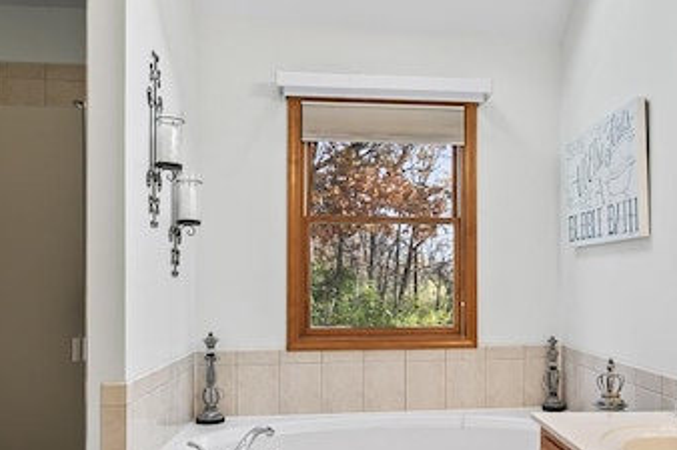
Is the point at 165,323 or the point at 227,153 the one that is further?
the point at 227,153

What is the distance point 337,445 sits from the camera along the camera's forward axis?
10.0 feet

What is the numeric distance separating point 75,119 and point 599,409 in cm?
215

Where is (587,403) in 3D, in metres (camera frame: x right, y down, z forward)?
(1.10, 0.79, 2.84)

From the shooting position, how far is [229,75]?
340 cm

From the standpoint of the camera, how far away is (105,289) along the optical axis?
2.23 metres

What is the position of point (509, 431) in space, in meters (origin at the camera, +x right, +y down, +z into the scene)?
(0.78, 0.94, 2.97)

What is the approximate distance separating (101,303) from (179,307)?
74cm

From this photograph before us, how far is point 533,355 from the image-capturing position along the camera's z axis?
10.8 feet

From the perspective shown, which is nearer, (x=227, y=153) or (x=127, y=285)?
(x=127, y=285)

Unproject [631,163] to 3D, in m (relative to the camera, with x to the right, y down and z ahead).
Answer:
(1.08, -0.23, 2.40)

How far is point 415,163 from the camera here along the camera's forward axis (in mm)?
3463

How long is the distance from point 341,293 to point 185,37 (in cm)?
135

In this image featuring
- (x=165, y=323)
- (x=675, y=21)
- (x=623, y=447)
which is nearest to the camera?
(x=623, y=447)

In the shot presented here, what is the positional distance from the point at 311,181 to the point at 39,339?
1447mm

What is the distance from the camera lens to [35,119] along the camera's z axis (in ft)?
8.32

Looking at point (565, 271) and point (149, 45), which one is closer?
point (149, 45)

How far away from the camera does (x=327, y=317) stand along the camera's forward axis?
338cm

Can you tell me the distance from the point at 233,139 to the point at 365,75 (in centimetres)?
70

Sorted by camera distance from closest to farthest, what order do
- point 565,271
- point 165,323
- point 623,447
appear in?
point 623,447 → point 165,323 → point 565,271

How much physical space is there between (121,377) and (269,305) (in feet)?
3.74

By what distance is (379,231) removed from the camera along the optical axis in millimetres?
3439

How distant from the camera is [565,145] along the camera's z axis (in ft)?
10.7
